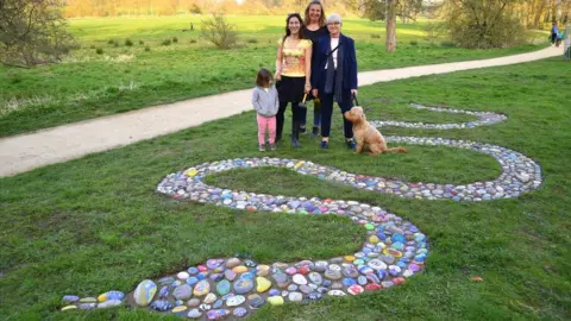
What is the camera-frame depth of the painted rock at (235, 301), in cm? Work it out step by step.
Edges: (225, 301), (245, 299)
Real span across the view ≈ 17.7 cm
Apparent span = √((245 - 225)² + (301 - 299)²) = 20 px
Focal length ≈ 430 px
Depth = focal length · real span / apparent span = 430 · 17.7 / 20 = 380.6 cm
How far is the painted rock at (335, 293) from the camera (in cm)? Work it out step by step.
Edges: (327, 293), (346, 294)
Real span across the view ≈ 17.5 cm
Apparent span = √((346 - 327)² + (294 - 293)²) = 19 px
Depth = focal length · real span / apparent span = 430 · 17.5 / 19 = 396.1 cm
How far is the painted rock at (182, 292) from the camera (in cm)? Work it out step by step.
Edges: (172, 292), (191, 292)
Real span across the view ≈ 17.5 cm
Apparent span = 191 - 172 = 19 px
Depth = focal length · real span / apparent span = 430 · 17.5 / 19 = 396.1 cm
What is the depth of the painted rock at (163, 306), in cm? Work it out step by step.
Edges: (150, 305), (173, 305)
Real span across the view ≈ 19.8 cm
Apparent span = 173 - 150 = 23 px
Depth = focal length · real span / apparent span = 430 · 19.8 / 23 = 370.2 cm
